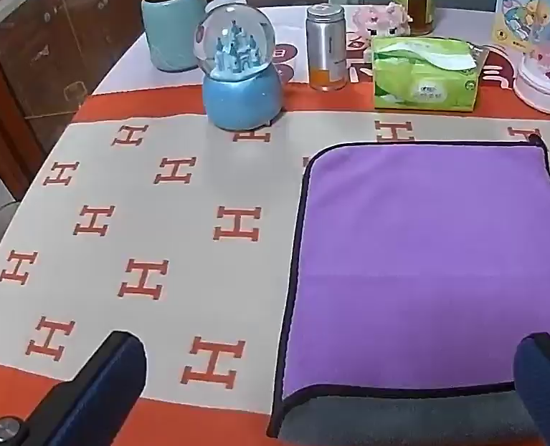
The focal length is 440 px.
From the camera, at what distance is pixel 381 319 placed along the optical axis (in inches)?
14.00

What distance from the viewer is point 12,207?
4.554 feet

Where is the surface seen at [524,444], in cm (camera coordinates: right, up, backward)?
(18.6, -17.4, -26.9)

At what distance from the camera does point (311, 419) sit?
0.976ft

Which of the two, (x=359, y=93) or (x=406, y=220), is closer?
(x=406, y=220)

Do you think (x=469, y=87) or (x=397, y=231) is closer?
(x=397, y=231)

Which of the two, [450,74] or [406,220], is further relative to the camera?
[450,74]

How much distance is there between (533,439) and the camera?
0.269 meters

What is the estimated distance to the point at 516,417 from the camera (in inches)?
10.72

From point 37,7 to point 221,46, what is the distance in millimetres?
774

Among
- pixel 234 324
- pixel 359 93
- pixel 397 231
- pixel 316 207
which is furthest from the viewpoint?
pixel 359 93

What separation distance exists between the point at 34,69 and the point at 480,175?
1.165m

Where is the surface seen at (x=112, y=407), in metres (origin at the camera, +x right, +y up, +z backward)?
(-0.041, -0.045, -0.097)

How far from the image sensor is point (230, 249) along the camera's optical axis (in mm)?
429

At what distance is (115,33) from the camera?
96.0 cm

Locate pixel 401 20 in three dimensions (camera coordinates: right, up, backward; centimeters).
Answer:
(18.1, 30.1, -58.5)

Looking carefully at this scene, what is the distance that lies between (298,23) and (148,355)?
0.624 meters

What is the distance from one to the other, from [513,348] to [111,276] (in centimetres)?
38.1

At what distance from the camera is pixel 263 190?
1.556ft

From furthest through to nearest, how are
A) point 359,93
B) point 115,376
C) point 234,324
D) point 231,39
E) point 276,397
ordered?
point 359,93 > point 231,39 > point 234,324 > point 276,397 > point 115,376

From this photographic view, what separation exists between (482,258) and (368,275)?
0.109 metres

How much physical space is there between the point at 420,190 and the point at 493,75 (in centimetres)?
29.1

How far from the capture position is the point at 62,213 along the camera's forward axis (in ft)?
1.616
